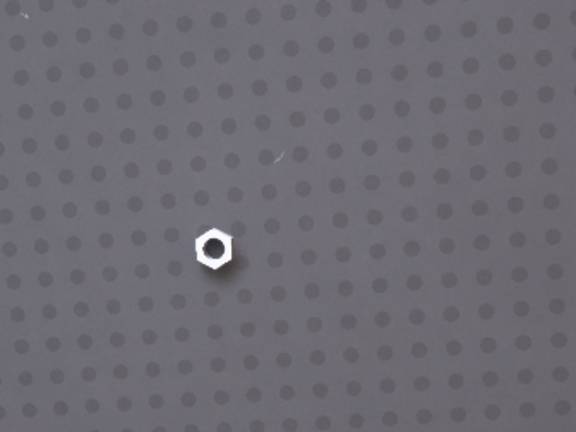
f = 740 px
Depth to the nut near (203, 252), please. Measure in cm. Number only. Answer: 27.1
What's the camera's distance to the surface at (331, 57), in cm? Number only. Answer: 27.4
How far off is the surface at (510, 261) from whoever took this picture, in cm? Number only. Answer: 27.1
What depth does the camera see the surface at (306, 132) at, in cm? Number only. Answer: 27.5
Find the distance between the surface at (570, 364) and the camera. Measure in cm. Number only. Answer: 27.0
I want to know how far the surface at (287, 184) is from the camera. Measure in cm. Number only. Answer: 27.6
What distance separates the surface at (470, 129) from the camera, in cm? Number only. Answer: 27.2
